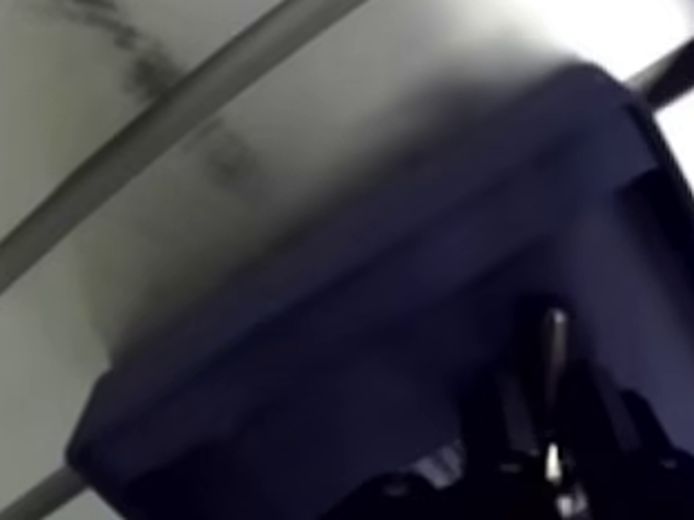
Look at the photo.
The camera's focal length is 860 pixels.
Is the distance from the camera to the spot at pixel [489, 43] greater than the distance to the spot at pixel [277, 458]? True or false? False.
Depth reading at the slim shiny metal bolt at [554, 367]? Approximately 165mm.
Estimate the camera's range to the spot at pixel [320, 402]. Approximately 181mm.
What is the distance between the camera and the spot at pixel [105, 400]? Approximately 167mm.
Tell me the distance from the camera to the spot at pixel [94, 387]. Approximately 177mm.
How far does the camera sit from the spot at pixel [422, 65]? Approximately 158mm.
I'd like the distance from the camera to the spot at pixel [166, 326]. Approximately 179mm.
